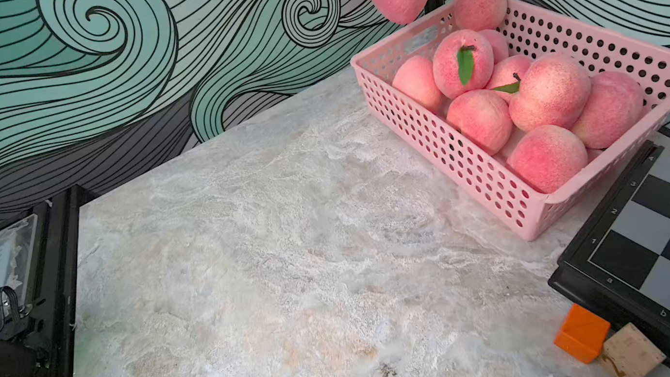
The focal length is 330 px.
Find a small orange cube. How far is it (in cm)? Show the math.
Pixel: (581, 337)
Endpoints: (572, 355), (594, 314)
Apparent size = sqrt((594 - 572)^2 + (355 - 314)^2) = 47 px
Physical size ≈ 3.6 cm
Distance from the camera = focal length * physical size / apparent size = 330 * 3.6 / 47 = 25.3 cm
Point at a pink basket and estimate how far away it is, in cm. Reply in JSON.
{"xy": [539, 32], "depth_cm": 47.7}
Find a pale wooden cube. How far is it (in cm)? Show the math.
Pixel: (632, 355)
Endpoints: (610, 373), (646, 338)
Apparent size = sqrt((646 - 610)^2 + (373 - 338)^2) = 50 px
Physical size ≈ 3.7 cm
Distance from the camera = focal length * physical size / apparent size = 330 * 3.7 / 50 = 24.4 cm
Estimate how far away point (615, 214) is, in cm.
30.8
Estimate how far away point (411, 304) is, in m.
0.333
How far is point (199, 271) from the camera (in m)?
0.404
